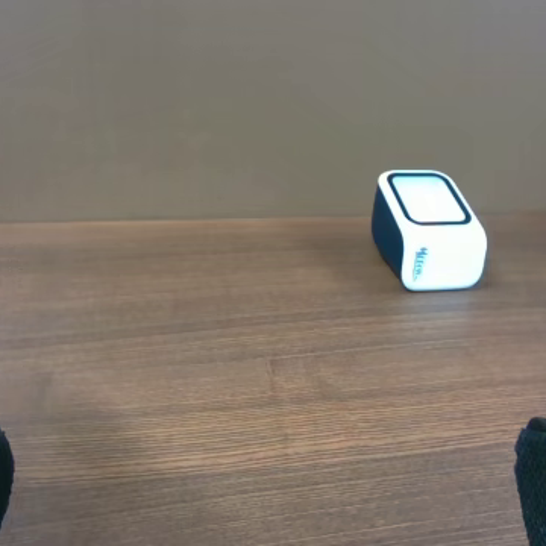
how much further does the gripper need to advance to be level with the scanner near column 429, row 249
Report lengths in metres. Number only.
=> 0.36
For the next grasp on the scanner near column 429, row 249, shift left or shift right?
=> right
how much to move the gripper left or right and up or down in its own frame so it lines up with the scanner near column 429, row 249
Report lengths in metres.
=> right by 0.16 and down by 0.11
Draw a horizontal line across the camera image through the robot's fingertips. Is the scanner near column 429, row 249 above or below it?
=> above
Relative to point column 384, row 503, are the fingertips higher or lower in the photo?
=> higher
